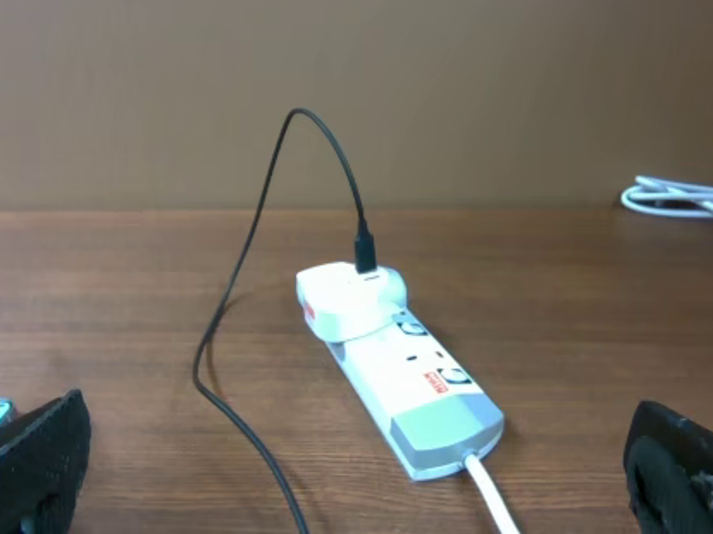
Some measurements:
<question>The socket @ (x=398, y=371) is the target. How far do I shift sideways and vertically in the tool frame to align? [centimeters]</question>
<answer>2.4 centimeters to the right, 16.0 centimeters down</answer>
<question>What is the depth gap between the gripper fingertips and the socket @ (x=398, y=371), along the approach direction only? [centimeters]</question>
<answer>Approx. 21.0 centimeters</answer>
